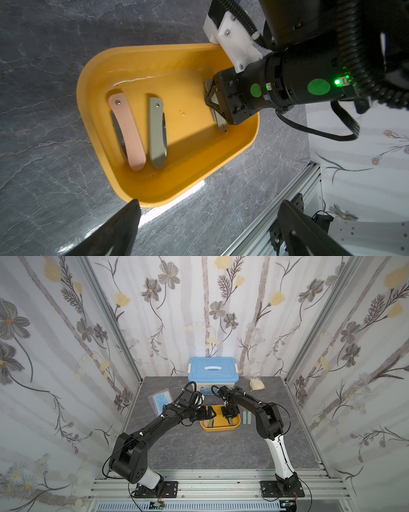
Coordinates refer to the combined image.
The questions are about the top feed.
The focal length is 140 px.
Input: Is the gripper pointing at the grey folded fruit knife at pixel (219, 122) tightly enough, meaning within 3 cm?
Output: no
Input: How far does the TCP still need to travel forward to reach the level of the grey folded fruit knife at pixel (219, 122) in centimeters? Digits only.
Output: 19.8
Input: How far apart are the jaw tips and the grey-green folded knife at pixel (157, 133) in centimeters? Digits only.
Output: 14.5
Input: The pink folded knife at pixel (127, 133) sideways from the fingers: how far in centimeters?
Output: 10.6 left
